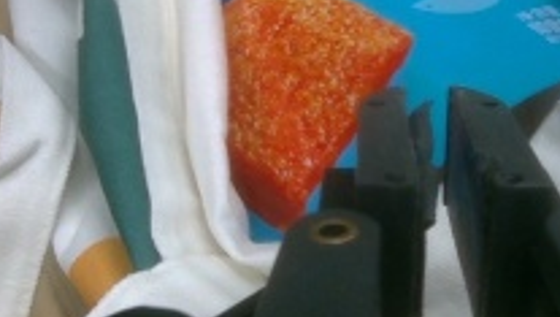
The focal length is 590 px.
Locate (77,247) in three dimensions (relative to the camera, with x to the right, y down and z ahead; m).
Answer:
(-0.060, 0.026, 0.194)

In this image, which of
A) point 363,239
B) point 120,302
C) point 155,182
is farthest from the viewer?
point 155,182

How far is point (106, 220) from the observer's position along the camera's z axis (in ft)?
0.628

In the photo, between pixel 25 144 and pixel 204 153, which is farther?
pixel 25 144

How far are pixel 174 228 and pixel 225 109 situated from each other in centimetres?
3.6

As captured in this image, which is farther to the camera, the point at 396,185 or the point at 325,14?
the point at 325,14

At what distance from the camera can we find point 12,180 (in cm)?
20.3

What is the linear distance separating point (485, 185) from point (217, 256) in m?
0.086

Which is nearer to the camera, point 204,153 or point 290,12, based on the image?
point 204,153

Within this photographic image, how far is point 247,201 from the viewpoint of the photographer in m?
0.186

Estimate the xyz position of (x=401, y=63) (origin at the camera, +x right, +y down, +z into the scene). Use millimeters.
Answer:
(35, -27, 164)

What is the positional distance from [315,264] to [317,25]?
132 mm

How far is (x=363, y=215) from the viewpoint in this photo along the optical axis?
0.073 m

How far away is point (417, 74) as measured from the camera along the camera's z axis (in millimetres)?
160

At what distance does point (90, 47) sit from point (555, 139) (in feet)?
0.438

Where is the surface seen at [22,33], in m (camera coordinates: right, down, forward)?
(-0.094, -0.047, 0.231)

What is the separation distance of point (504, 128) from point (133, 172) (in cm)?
10.2

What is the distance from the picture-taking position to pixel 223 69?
0.176 m

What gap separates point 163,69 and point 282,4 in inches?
1.82

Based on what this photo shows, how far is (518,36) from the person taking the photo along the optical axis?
16.3 cm

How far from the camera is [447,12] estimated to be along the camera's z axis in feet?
0.578

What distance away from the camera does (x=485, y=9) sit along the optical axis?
17.8 centimetres

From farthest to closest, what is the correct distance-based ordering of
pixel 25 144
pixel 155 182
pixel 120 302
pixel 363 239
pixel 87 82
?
1. pixel 25 144
2. pixel 87 82
3. pixel 155 182
4. pixel 120 302
5. pixel 363 239
